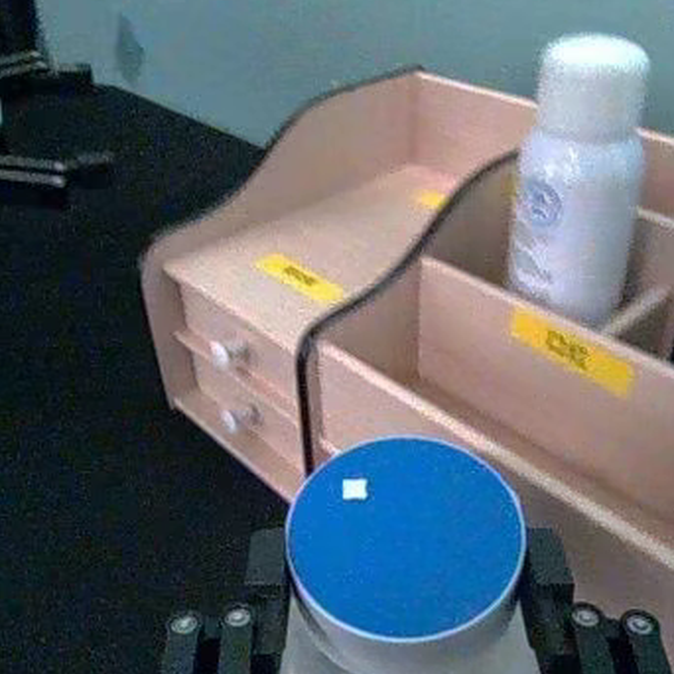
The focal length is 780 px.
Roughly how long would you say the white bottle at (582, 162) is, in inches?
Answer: 4
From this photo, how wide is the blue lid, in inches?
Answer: 2
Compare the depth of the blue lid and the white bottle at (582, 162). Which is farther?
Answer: white bottle
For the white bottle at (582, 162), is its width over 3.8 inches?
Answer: No
